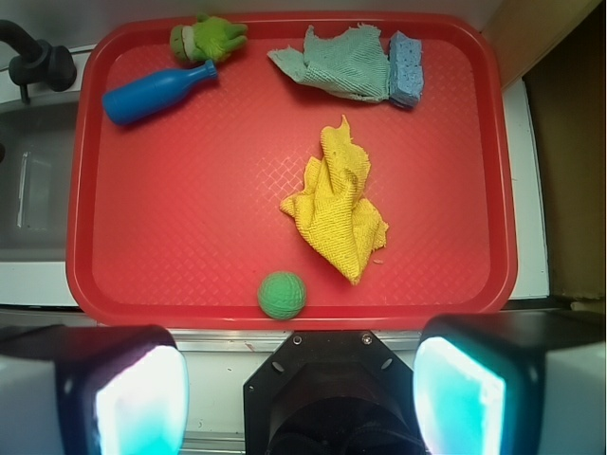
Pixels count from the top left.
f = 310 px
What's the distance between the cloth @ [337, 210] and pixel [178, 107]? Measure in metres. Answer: 0.181 metres
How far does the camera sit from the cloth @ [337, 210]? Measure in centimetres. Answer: 24.5 centimetres
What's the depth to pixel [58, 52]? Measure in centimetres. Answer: 28.4 centimetres
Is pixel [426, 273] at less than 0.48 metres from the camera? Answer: Yes
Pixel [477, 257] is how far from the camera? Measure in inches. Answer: 10.8 inches
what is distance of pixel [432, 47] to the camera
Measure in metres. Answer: 0.294 metres
